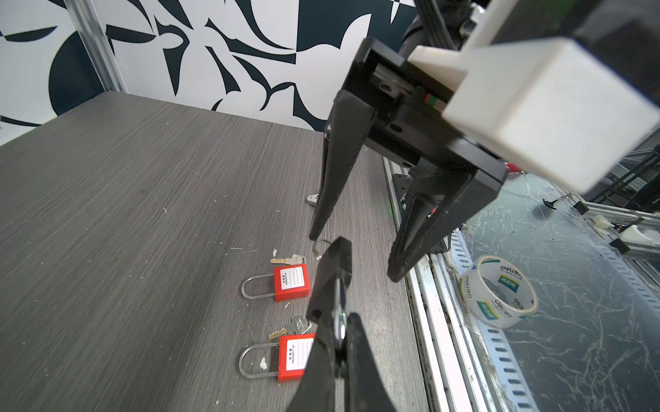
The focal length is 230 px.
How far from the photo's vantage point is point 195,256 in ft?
1.083

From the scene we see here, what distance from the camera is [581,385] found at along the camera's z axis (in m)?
0.304

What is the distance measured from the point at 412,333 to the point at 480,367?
9.0cm

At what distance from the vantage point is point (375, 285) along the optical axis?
13.96 inches

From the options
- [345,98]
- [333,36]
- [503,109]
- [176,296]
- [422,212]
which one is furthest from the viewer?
[333,36]

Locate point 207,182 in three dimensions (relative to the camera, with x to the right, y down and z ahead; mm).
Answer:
(-246, -25, 432)

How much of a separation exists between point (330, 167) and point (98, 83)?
0.810 m

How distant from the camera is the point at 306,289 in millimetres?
308

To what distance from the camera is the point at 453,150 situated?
0.120 m

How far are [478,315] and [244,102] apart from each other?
0.712m

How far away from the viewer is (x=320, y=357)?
0.229ft

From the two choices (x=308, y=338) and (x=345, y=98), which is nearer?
(x=345, y=98)

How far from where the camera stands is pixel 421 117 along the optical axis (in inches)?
4.61

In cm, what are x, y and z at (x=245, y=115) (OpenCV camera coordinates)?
(-27.9, -22.8, 68.8)

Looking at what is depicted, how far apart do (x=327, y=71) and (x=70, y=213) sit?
1.854 feet

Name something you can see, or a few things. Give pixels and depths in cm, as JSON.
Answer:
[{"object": "tape roll", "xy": [474, 285], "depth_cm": 34.1}, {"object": "shackle", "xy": [341, 323], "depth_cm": 8.3}]

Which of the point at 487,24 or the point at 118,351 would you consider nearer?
the point at 487,24

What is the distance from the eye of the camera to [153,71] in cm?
61.1
